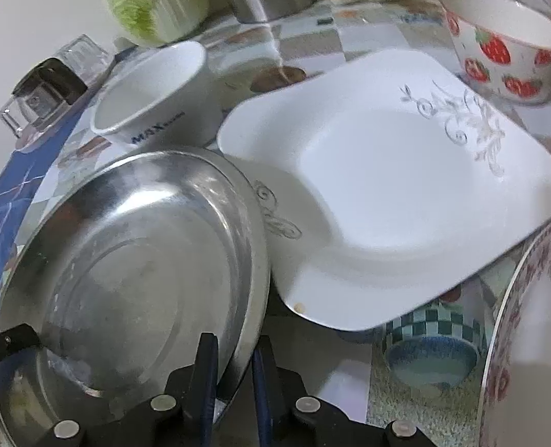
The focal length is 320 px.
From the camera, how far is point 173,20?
388mm

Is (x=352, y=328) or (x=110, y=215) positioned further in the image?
(x=110, y=215)

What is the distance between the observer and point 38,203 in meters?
0.31

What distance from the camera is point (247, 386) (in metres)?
0.14

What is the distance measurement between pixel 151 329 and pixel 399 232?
0.15 metres

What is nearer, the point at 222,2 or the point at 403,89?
the point at 403,89

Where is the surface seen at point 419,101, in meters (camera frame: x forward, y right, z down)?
(0.191, 0.101, -0.085)

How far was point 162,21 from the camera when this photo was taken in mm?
383

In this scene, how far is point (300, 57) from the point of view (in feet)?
0.93

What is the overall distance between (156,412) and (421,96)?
22.7 centimetres

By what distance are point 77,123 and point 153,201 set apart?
30.8 centimetres

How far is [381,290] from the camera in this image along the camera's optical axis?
0.391 feet

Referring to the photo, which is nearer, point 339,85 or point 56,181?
point 339,85

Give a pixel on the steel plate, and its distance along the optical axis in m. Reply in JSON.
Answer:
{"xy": [143, 258], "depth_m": 0.197}

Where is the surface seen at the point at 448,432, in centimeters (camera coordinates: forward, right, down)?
(9.8, 7.9, 8.4)

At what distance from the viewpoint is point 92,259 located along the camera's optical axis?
21.4 cm

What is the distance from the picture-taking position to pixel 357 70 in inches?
8.08

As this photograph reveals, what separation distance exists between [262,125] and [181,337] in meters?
0.14
